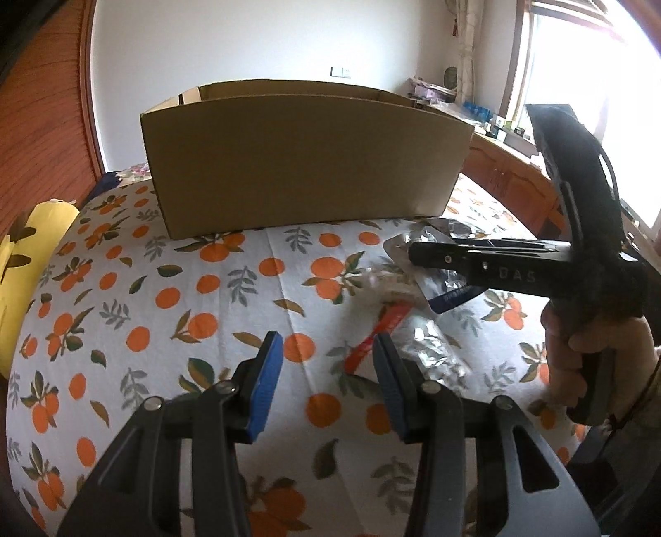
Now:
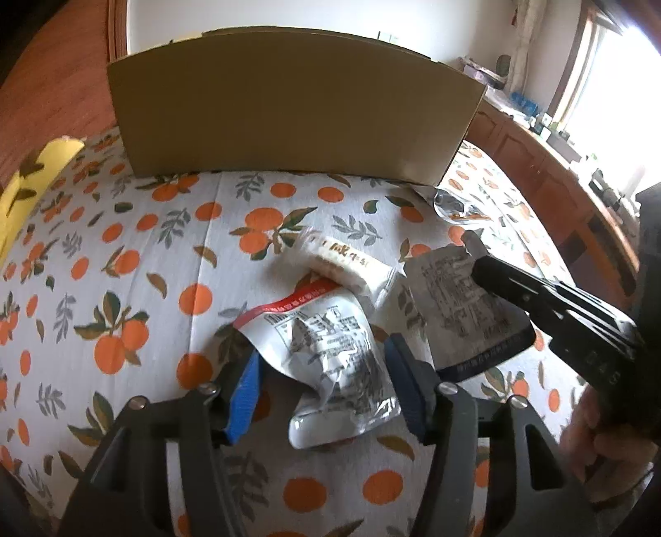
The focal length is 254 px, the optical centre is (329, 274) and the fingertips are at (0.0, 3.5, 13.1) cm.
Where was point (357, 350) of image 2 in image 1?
[448, 360]
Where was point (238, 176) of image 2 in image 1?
[282, 231]
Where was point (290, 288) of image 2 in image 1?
[375, 322]
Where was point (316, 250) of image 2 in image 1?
[389, 286]
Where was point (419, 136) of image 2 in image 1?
[428, 177]
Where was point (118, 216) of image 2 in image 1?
[167, 280]
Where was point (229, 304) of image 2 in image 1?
[332, 345]
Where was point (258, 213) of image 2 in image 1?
[320, 263]
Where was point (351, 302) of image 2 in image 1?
[428, 323]
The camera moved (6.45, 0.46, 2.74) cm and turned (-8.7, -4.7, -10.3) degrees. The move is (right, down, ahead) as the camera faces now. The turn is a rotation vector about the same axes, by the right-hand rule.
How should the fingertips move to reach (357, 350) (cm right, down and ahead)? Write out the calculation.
Same point in image 1: (448, 360)
Lens distortion: too large to triangulate
Estimated depth ≈ 11.3 cm
Right of the camera = (x - centre x) * depth / focal length = (357 - 329) * 11.3 / 254 = 1.2 cm
Down from the camera = (y - centre y) * depth / focal length = (350 - 274) * 11.3 / 254 = 3.4 cm
Offset = (right, down, depth) - fingertips = (1.2, 3.4, 11.3) - (0.0, 3.5, 13.1) = (1.2, -0.1, -1.8) cm
Would the fingertips close on that exact spot? yes
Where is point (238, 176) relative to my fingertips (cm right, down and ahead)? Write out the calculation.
Same point in image 1: (282, 231)
Lens distortion: too large to triangulate
Estimated depth ≈ 19.6 cm
Right of the camera ≈ -7.8 cm
Down from the camera ≈ -8.3 cm
Offset = (right, down, depth) - fingertips = (-7.8, -8.3, 19.6) - (0.0, 3.5, 13.1) = (-7.8, -11.8, 6.5) cm
Would the fingertips close on that exact spot? no
